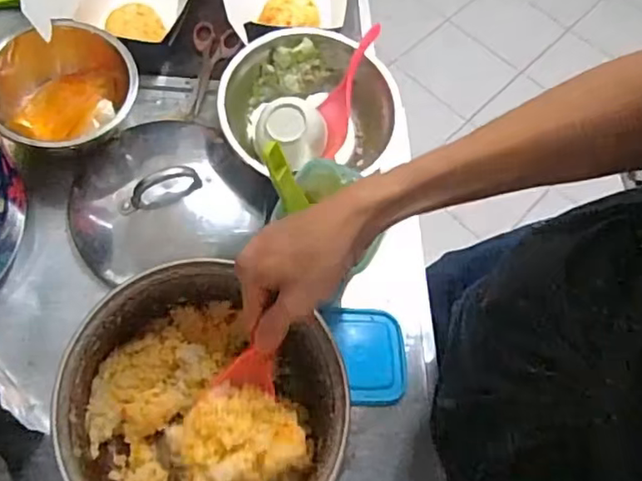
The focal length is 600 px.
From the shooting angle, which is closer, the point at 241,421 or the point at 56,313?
the point at 241,421

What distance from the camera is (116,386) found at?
0.581 metres

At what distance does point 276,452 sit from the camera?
0.455m

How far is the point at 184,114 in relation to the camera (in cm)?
73.5

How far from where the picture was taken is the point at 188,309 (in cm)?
60.2

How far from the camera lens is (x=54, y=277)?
0.647m

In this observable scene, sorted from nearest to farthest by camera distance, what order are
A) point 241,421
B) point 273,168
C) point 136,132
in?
point 241,421, point 273,168, point 136,132

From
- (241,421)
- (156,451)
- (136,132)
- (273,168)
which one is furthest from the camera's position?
(136,132)

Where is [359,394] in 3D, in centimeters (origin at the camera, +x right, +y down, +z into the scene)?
(3.6, 15.4, 64.5)

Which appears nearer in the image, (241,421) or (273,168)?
(241,421)

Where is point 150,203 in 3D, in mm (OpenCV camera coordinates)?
(-193, -43, 662)

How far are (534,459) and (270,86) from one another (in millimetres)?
498

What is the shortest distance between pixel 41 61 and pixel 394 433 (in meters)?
0.593

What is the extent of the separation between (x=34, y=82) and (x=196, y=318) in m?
0.373

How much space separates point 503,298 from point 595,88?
201 mm

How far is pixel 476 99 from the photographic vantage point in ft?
6.476

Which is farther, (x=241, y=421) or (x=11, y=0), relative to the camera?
(x=11, y=0)

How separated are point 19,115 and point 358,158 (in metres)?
0.414

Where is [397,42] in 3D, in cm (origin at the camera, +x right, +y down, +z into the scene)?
(25.1, -67.6, 202.9)

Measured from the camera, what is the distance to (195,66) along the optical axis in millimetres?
786

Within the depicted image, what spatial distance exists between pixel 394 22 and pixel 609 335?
179.4 cm

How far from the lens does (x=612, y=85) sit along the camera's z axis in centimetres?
40.8

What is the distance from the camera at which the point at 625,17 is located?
2.241 meters
